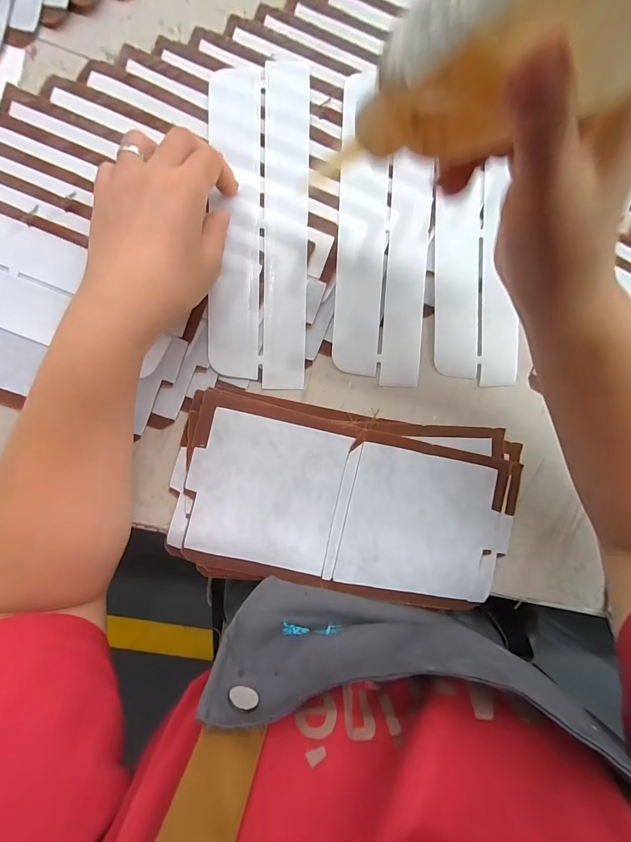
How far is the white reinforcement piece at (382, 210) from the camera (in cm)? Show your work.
Endpoints: (372, 72), (360, 374)
Actual size: about 22.2 cm
Apparent size = sqrt((372 - 360)^2 + (374 - 72)^2) = 302 px
Focal length: about 360 px
Distance = focal length * actual size / apparent size = 360 * 22.2 / 302 = 26.5 cm
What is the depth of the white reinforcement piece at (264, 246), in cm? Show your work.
Endpoints: (268, 64), (266, 388)
Actual size: about 22.8 cm
Apparent size = sqrt((268 - 266)^2 + (388 - 64)^2) = 324 px
Distance = focal length * actual size / apparent size = 360 * 22.8 / 324 = 25.3 cm
